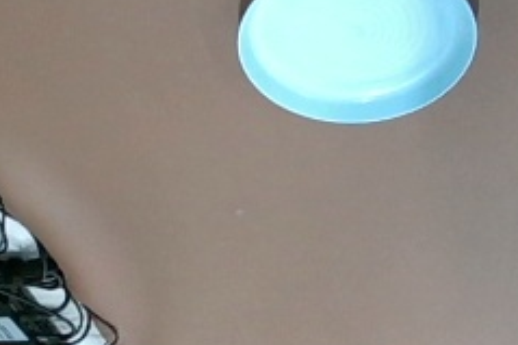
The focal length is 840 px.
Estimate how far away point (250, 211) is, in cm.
92.2
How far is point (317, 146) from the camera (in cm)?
81.2
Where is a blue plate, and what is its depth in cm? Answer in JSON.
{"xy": [360, 33], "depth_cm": 67.8}
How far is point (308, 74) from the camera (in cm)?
72.5
